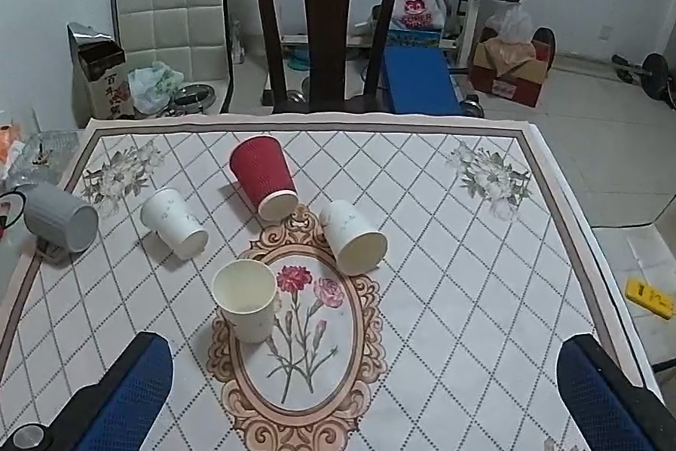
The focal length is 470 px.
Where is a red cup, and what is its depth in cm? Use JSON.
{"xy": [260, 170], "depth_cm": 66.2}
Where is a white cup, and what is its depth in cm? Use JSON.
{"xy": [356, 244], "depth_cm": 58.9}
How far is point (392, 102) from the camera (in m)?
1.850
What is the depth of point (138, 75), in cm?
131.3
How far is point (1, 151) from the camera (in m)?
0.699
